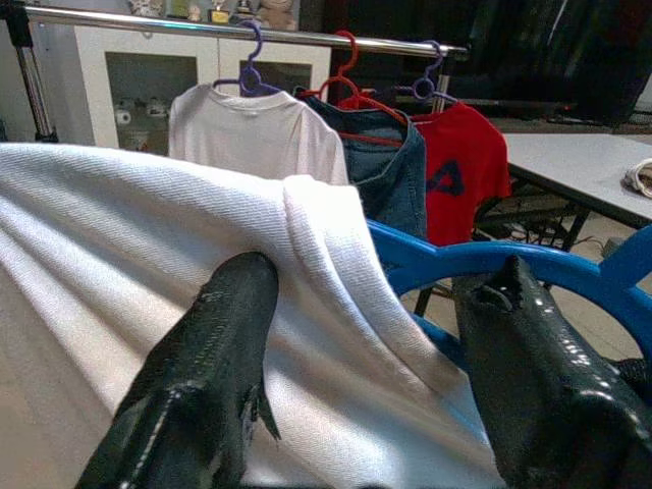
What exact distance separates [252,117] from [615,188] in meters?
0.687

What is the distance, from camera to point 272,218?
0.295ft

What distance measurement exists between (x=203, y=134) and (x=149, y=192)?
70.1cm

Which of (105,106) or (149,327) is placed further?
(105,106)

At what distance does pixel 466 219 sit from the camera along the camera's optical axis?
0.896 meters

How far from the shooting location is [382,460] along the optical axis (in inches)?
3.84

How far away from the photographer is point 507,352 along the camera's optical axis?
7.2 centimetres

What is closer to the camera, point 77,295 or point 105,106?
point 77,295

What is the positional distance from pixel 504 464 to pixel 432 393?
23mm

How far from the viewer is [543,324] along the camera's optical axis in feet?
0.223

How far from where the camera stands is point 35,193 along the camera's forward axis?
11.1 centimetres

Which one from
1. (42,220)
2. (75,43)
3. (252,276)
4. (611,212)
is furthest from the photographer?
(75,43)

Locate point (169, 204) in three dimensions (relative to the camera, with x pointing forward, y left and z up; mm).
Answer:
(100, 39, 10)

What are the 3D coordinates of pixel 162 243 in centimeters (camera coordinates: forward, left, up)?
(10.6, 4.3, 0.0)

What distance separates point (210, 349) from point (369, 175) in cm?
74.6

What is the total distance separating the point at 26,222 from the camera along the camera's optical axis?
115 millimetres

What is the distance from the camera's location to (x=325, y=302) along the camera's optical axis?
92 millimetres

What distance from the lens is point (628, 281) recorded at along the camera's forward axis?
9.2 centimetres

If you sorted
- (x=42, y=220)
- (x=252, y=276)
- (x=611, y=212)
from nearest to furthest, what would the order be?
(x=252, y=276)
(x=42, y=220)
(x=611, y=212)

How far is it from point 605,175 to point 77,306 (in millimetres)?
989

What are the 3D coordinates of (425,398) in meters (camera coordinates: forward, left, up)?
(0.094, -0.022, -0.035)
